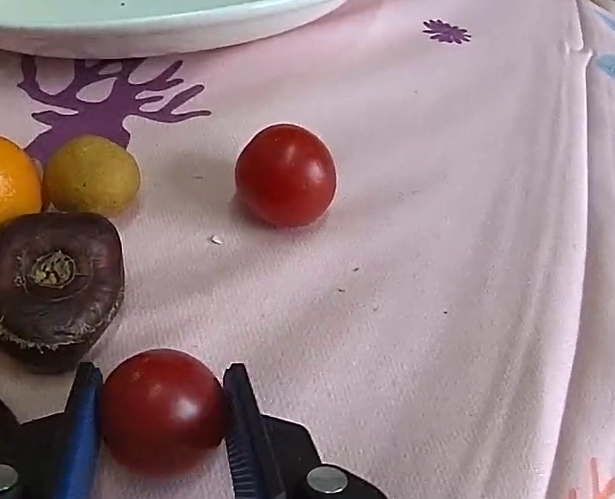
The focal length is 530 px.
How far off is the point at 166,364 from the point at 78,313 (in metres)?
0.032

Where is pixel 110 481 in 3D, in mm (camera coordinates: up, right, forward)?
(-57, -45, 112)

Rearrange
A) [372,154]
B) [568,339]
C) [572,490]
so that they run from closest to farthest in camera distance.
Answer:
[572,490], [568,339], [372,154]

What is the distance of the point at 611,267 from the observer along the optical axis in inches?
6.64

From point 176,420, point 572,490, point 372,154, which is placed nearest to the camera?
point 176,420

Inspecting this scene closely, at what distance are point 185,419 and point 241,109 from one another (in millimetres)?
128

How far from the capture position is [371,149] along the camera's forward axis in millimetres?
190

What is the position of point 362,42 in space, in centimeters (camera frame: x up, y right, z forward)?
(9.5, 3.0, 23.5)

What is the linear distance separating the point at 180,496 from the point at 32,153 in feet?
0.433

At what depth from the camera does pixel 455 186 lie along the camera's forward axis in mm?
184

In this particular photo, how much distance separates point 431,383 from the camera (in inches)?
5.45

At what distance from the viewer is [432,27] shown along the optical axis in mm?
253

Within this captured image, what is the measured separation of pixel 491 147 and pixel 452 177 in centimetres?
2.8

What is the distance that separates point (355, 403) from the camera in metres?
0.133

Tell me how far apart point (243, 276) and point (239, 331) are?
1.8cm

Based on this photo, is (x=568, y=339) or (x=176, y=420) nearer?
(x=176, y=420)

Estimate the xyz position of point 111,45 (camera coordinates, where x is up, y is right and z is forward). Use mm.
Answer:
(76, -69, 175)

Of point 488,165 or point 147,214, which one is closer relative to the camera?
point 147,214

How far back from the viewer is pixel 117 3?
22.8 cm

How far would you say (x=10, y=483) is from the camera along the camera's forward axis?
6.8cm

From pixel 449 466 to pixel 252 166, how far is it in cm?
9.9

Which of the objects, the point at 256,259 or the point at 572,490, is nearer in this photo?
the point at 572,490

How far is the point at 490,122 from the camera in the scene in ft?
0.686
